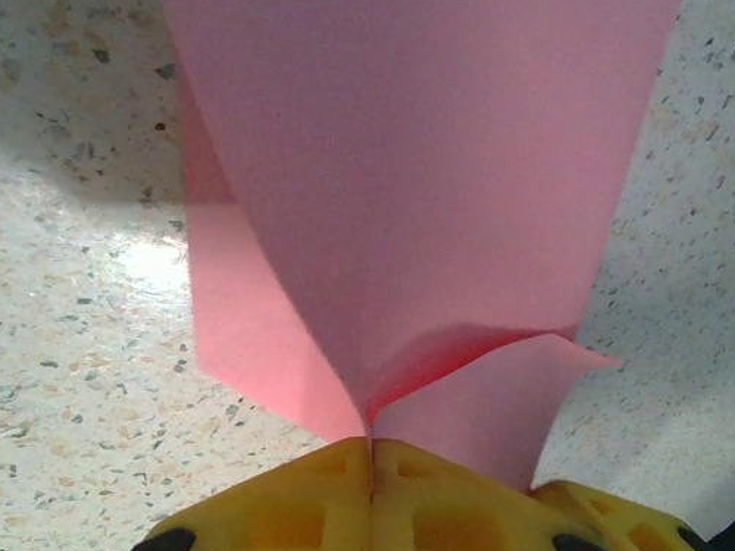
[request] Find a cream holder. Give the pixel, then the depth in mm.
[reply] This photo doesn't show any cream holder.
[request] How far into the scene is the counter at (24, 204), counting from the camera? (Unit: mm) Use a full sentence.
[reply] Measured from the camera, the counter at (24, 204) is 84 mm away.
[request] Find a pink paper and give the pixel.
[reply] (409, 131)
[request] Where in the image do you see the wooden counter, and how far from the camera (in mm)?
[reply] I'd need a view that shows the wooden counter, and this one doesn't.
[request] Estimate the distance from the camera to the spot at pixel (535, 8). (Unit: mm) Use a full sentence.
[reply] In camera coordinates, the spot at pixel (535, 8) has a depth of 96 mm.
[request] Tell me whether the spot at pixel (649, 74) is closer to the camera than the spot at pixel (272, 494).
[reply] No.
